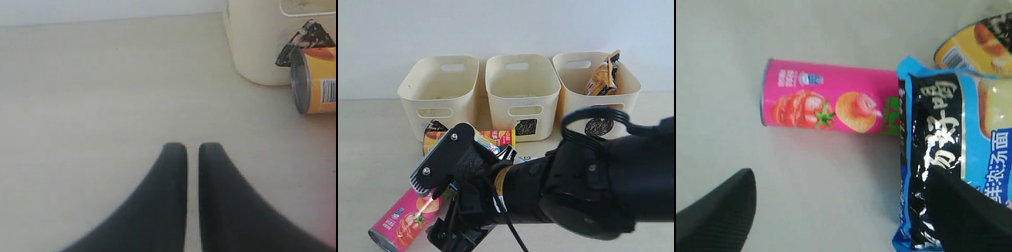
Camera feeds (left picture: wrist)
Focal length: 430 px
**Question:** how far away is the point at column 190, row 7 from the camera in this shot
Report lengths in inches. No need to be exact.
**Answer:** Measured from the camera, the point at column 190, row 7 is 27in away.

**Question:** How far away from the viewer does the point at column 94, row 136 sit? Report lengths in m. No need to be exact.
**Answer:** Seen from the camera, the point at column 94, row 136 lies at a depth of 0.45m.

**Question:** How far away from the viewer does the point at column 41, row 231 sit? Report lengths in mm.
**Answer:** Measured from the camera, the point at column 41, row 231 is 364mm away.

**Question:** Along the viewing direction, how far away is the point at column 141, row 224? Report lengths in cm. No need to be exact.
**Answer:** The range from the camera to the point at column 141, row 224 is 8cm.

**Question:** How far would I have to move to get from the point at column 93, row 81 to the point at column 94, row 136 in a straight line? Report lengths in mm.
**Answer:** Taking depth into account, the point at column 93, row 81 and the point at column 94, row 136 are 109mm apart.

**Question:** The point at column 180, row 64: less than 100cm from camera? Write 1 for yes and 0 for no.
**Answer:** 1

